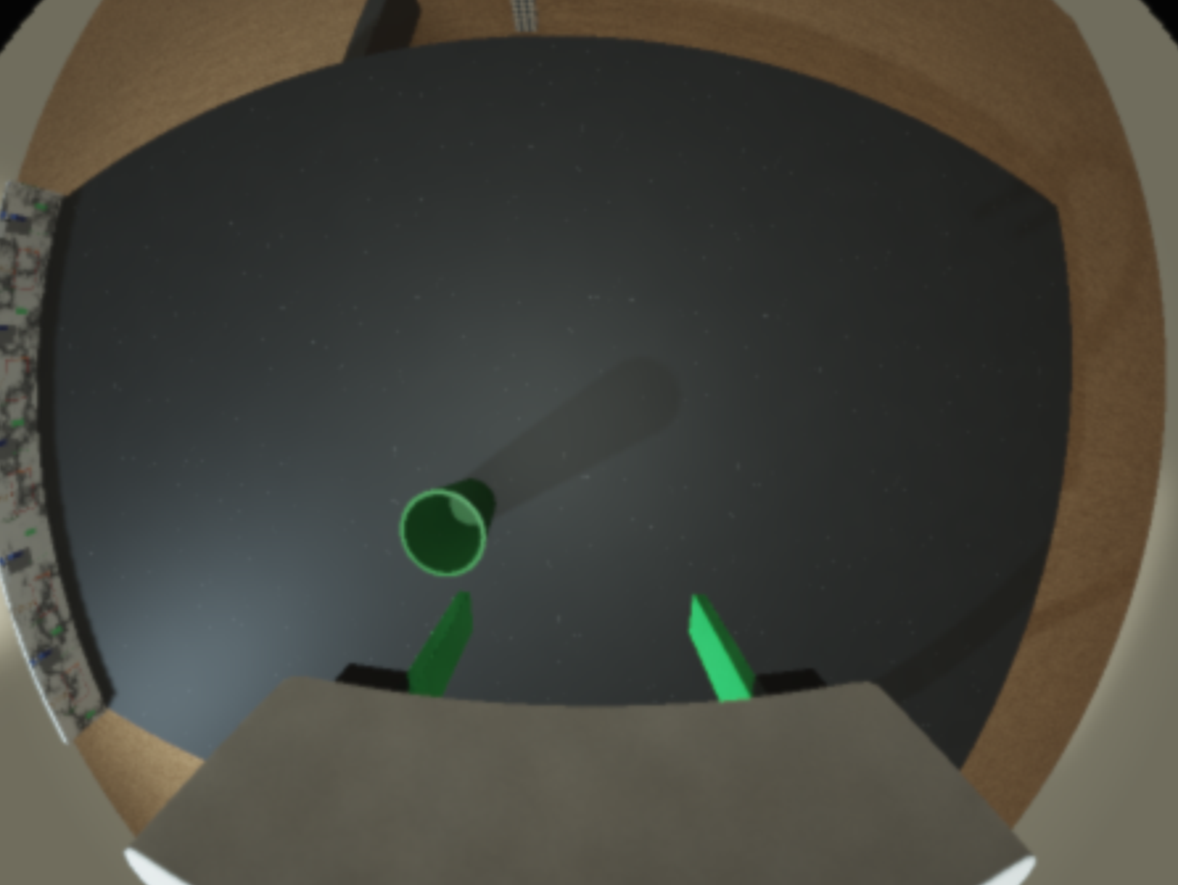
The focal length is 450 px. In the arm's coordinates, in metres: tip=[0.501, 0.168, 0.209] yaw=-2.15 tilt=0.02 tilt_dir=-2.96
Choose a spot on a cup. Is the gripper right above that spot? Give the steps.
Cup: at (447, 527)
Where the gripper would land: (578, 469)
Offset right in the picture ~ -0.120 m
Offset up in the picture ~ -0.051 m
Picture right, in the arm's axes = (cos(yaw), sin(yaw)) = (cos(-2.15), sin(-2.15)) = (-0.547, -0.837)
Picture up, in the arm's axes = (-sin(yaw), cos(yaw)) = (0.837, -0.547)
Move = offset right * picture right + offset up * picture up = -0.120 * (-0.547, -0.837) + (-0.051) * (0.837, -0.547) = (0.023, 0.128) m
Goal = tip + move = (0.501, 0.168) + (0.023, 0.128) = (0.524, 0.296) m
Distance to move = sqrt(0.023**2 + 0.128**2) = 0.130 m
Lined up (within 0.02 m)? 0.130 >= 0.02, so no
